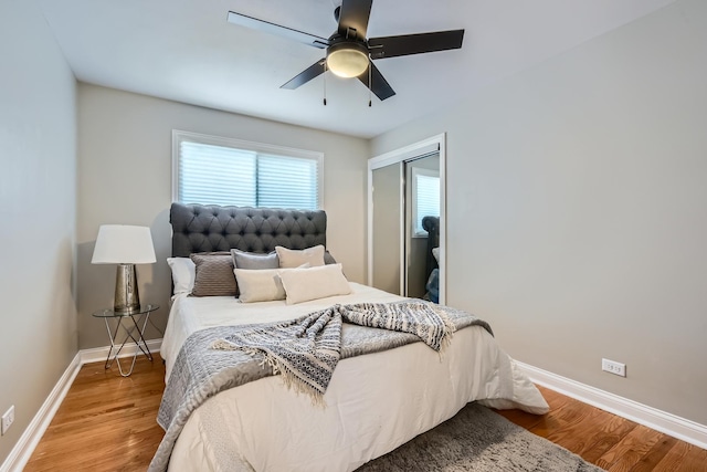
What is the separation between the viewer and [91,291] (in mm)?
2969

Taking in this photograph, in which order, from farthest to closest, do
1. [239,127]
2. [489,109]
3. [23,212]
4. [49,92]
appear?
[239,127], [489,109], [49,92], [23,212]

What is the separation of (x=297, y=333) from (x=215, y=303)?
1.11 meters

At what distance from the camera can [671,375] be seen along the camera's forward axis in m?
1.95

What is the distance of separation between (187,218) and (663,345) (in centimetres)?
374

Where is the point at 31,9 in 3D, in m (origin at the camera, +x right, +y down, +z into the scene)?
(-1.83, -1.29, 1.84)

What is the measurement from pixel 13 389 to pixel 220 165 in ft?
8.20

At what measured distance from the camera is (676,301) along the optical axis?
1.92 m

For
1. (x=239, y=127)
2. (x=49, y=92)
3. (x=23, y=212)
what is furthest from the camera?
(x=239, y=127)

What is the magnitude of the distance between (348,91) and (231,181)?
1.63 m

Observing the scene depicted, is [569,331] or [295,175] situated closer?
[569,331]

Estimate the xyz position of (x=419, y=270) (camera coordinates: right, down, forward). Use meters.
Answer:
(0.79, 0.41, 3.88)

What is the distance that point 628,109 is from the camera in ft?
6.94

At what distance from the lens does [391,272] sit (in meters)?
4.23

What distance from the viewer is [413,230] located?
394 centimetres

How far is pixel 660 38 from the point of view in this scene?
1.99 m

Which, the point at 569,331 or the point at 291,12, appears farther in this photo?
the point at 569,331

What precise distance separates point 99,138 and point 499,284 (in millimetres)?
3886

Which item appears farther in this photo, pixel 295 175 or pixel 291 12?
pixel 295 175

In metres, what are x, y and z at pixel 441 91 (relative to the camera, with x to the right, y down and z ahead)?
(0.83, -1.37, 3.05)

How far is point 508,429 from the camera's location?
6.30 feet

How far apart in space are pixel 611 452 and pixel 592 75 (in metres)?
2.38

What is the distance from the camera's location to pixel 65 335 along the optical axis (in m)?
2.54
